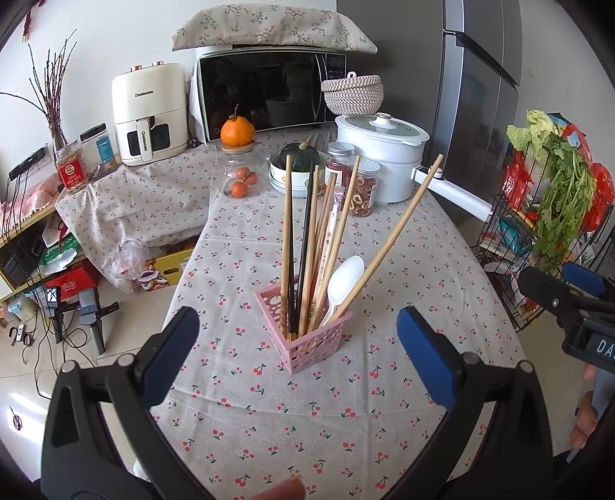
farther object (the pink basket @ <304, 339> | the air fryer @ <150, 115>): the air fryer
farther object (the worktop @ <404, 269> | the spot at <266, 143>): the spot at <266, 143>
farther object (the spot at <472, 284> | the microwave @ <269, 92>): the microwave @ <269, 92>
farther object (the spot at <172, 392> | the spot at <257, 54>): the spot at <257, 54>
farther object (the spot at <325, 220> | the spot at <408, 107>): the spot at <408, 107>
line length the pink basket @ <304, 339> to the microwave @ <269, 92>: 24.8 inches
